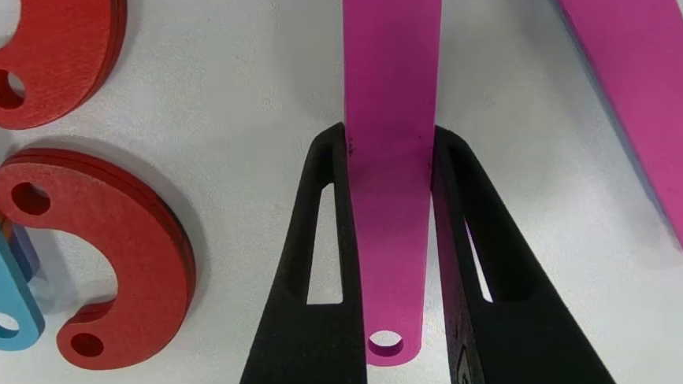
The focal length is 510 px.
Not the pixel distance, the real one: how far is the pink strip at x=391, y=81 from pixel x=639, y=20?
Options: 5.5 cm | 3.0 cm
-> 5.5 cm
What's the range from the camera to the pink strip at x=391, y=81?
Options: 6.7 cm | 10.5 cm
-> 10.5 cm
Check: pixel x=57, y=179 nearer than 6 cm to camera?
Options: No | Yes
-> No
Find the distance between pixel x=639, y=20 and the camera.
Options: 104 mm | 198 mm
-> 104 mm
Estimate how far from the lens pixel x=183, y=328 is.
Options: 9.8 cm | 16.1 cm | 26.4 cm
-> 16.1 cm
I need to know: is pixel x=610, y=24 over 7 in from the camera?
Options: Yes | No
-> No
